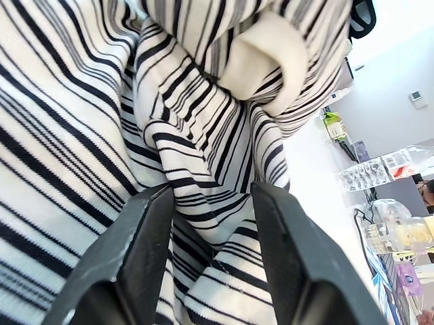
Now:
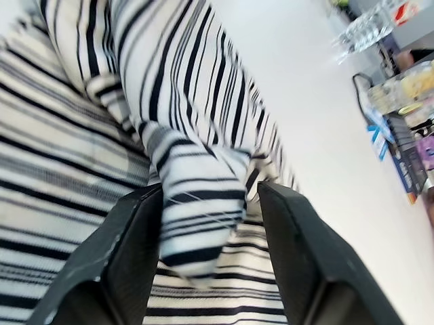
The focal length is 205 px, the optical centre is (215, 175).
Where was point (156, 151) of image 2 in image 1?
moved
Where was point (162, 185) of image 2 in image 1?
on the gripper
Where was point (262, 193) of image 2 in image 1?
on the gripper
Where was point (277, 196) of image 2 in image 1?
on the gripper
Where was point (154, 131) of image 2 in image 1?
moved
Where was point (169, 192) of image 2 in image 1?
moved
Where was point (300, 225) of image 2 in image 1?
on the gripper
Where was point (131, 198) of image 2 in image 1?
on the gripper
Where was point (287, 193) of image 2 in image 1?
on the gripper
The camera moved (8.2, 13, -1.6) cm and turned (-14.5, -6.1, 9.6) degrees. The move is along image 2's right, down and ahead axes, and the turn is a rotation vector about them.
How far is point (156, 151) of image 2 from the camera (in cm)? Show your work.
In image 1: it moved, so can't triangulate
Estimated depth ≈ 9.0 cm
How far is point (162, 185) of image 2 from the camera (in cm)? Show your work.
In image 1: it moves with the camera, so can't triangulate
Estimated depth ≈ 8.2 cm
